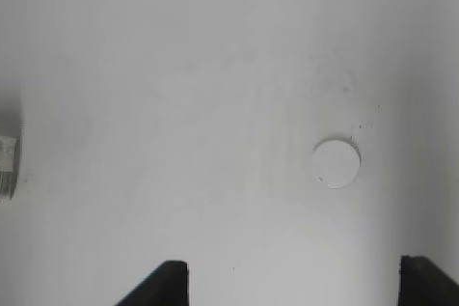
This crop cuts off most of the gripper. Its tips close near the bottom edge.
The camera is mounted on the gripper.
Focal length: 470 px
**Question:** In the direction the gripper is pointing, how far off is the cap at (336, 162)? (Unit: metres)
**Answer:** 0.252 m

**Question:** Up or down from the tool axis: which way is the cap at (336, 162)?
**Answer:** Down

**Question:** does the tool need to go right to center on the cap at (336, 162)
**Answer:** Yes

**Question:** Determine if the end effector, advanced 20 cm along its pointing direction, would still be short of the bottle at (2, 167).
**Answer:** Yes

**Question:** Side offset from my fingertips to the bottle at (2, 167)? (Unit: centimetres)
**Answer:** 23.3 cm to the left

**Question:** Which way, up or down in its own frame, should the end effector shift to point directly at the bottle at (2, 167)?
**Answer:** Down

